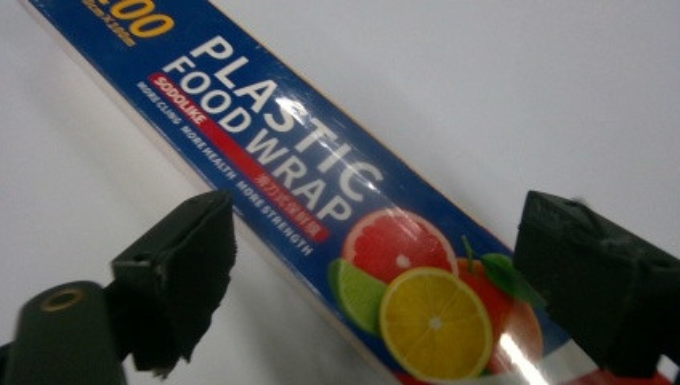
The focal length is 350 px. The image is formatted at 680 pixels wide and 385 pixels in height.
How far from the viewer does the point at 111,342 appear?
0.165 ft

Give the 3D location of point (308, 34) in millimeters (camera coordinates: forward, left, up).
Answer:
(210, 18, 95)

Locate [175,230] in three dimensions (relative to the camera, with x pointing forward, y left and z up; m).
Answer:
(0.070, 0.033, -0.008)

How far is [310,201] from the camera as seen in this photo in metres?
0.111

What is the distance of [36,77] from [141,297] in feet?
0.628

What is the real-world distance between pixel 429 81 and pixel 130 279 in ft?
0.608

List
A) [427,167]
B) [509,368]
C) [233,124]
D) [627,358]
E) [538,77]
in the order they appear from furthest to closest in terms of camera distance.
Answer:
[538,77], [427,167], [233,124], [509,368], [627,358]

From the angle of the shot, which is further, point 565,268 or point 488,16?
point 488,16

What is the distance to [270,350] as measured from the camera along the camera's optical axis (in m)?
0.141

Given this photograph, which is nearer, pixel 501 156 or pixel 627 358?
pixel 627 358

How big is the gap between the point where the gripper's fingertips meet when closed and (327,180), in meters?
0.016

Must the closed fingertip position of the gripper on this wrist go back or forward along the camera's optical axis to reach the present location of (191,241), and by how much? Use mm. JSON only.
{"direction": "back", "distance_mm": 43}

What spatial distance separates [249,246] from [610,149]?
201 millimetres

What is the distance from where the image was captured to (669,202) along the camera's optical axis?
183 millimetres

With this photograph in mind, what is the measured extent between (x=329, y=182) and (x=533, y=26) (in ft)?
0.665

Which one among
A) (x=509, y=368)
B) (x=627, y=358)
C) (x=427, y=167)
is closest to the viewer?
(x=627, y=358)

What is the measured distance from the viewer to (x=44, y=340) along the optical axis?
0.051 m

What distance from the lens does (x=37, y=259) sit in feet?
0.484

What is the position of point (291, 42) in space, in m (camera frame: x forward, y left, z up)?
(0.206, 0.029, 0.089)

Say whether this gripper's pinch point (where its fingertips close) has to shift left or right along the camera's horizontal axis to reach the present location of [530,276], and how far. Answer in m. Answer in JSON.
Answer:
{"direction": "right", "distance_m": 0.037}

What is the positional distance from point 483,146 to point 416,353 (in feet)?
0.417

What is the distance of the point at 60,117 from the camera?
0.175 metres

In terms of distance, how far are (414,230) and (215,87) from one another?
86 millimetres

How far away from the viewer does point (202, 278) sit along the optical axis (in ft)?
0.240

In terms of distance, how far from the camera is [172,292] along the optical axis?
6.4 centimetres

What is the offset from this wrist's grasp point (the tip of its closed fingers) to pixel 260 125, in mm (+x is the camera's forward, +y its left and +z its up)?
(7, 36, 29)
